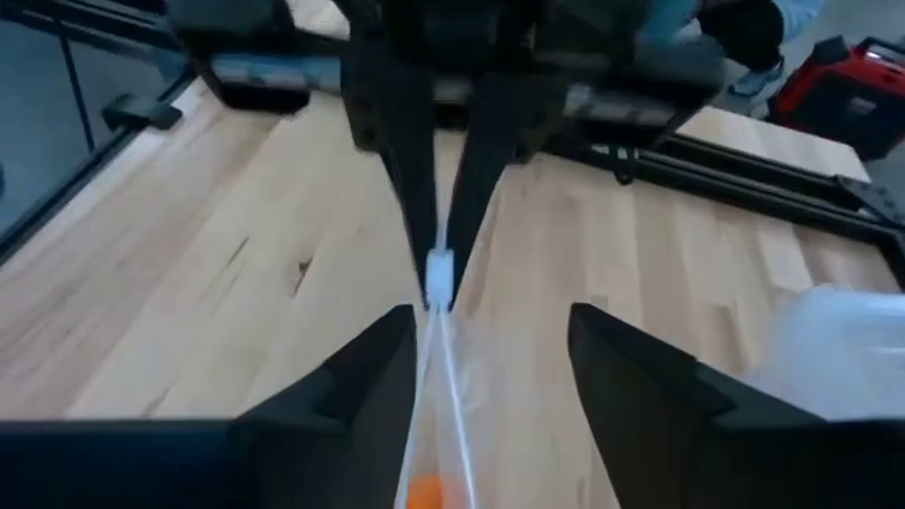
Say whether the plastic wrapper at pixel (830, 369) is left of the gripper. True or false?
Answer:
False.
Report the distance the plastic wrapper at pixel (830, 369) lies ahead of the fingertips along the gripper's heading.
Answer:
For the fingertips to be even with the plastic wrapper at pixel (830, 369), the arm must advance 0.057 m.
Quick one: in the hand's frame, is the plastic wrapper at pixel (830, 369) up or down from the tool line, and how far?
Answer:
The up/down offset of the plastic wrapper at pixel (830, 369) from the tool axis, in the gripper's own frame, is 0.050 m down.
